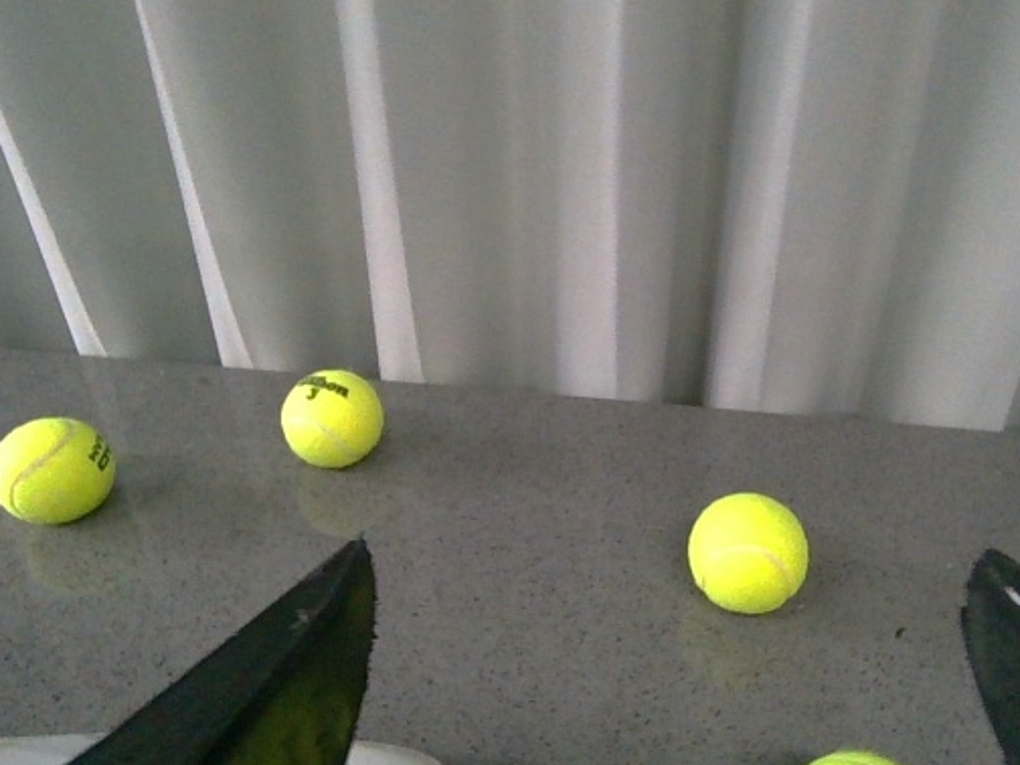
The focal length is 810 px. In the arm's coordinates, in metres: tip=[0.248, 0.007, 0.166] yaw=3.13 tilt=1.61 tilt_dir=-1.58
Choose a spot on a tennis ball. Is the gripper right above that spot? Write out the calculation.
Tennis ball: at (747, 547)
Where the gripper would land: below the image
Offset right in the image ≈ 0.074 m
Offset up in the image ≈ 0.273 m
Image right, in the arm's axes = (cos(yaw), sin(yaw)) = (cos(3.13), sin(3.13)) = (-1.000, 0.012)
Image up, in the arm's axes = (-sin(yaw), cos(yaw)) = (-0.012, -1.000)
Move = offset right × image right + offset up × image up = 0.074 × (-1.000, 0.012) + 0.273 × (-0.012, -1.000) = (-0.077, -0.272) m
New position = tip + move = (0.248, 0.007) + (-0.077, -0.272) = (0.171, -0.265) m
Distance to move = √((-0.077)² + (-0.272)²) = 0.283 m
Lined up (within 0.02 m)? 0.283 ≥ 0.02, so no
